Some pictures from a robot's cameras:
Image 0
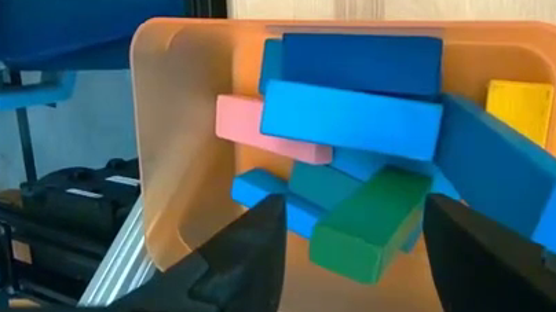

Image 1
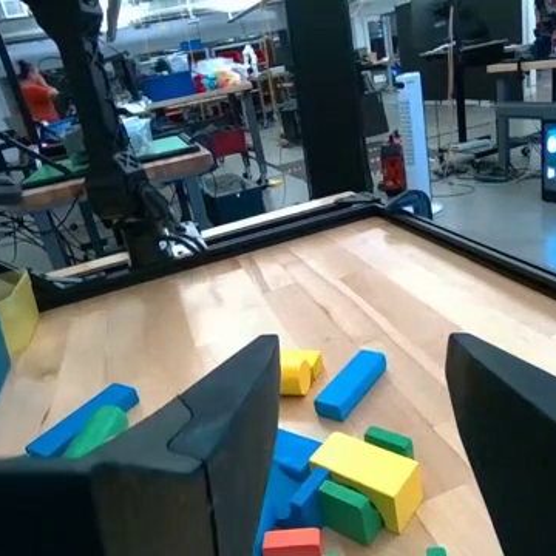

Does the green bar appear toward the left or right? Left.
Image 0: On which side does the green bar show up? Right.
